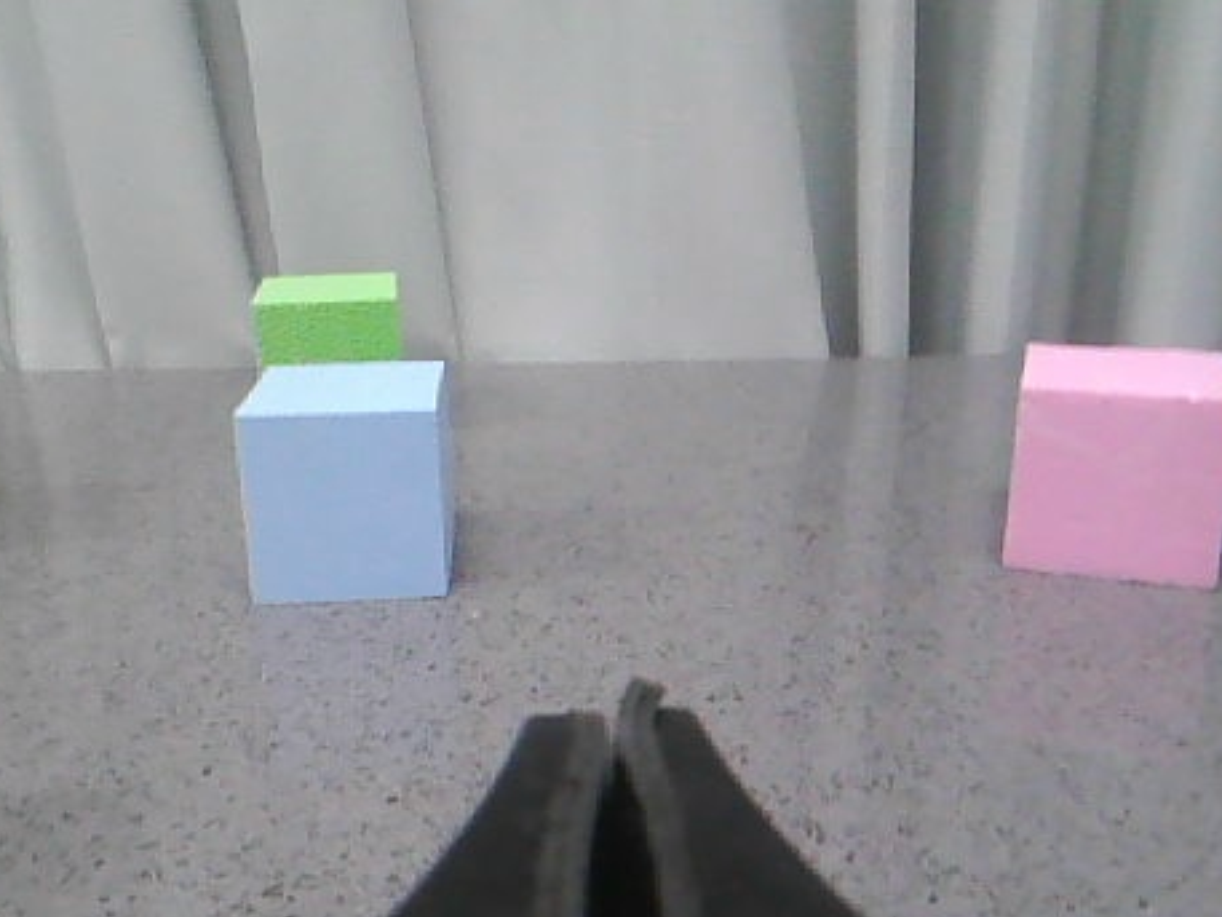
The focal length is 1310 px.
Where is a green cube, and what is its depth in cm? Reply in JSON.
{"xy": [340, 314], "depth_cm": 55.4}
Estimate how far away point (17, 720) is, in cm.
34.4
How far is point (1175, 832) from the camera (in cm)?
28.7
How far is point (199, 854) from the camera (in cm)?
28.6
